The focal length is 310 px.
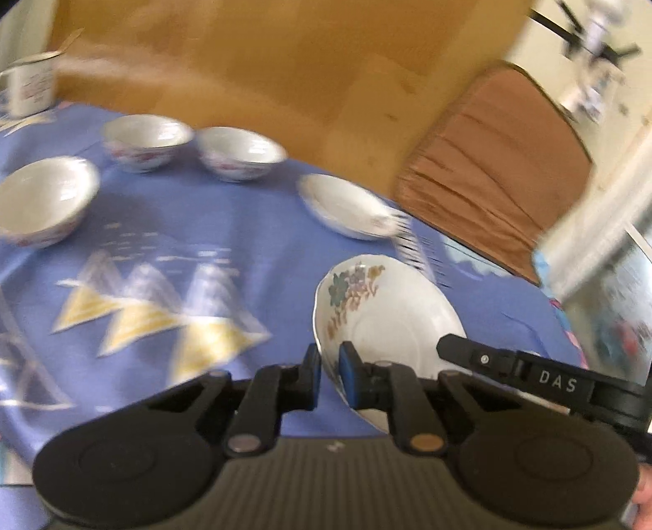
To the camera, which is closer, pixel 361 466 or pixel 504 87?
pixel 361 466

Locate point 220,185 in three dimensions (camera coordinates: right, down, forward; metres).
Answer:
(-0.104, -0.079, 0.288)

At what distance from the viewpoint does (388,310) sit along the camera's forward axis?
7.43 inches

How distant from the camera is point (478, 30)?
0.314 meters

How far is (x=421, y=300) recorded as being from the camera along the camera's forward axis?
19.4cm

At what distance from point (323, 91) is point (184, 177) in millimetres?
250

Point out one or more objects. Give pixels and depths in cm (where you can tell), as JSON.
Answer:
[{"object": "blue tablecloth", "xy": [170, 226], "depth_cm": 22.2}, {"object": "enamel mug", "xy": [29, 85]}, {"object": "brown cushion", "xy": [494, 160], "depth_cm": 44.7}, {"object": "wooden floor", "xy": [266, 69], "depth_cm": 37.5}]

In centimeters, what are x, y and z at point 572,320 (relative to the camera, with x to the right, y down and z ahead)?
(59.6, 12.8, 56.5)

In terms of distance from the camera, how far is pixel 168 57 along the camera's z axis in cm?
34.4

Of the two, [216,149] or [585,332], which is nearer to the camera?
[216,149]

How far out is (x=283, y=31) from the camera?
33.8 centimetres

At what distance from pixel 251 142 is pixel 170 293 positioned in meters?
0.211

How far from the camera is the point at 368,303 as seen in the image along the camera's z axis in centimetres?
18.5

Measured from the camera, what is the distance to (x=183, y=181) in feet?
0.882

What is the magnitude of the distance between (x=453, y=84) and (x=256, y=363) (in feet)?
1.500

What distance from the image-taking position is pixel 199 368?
0.157 metres

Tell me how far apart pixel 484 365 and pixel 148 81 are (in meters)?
0.542

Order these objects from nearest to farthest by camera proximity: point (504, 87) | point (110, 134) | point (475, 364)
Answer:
point (475, 364)
point (110, 134)
point (504, 87)
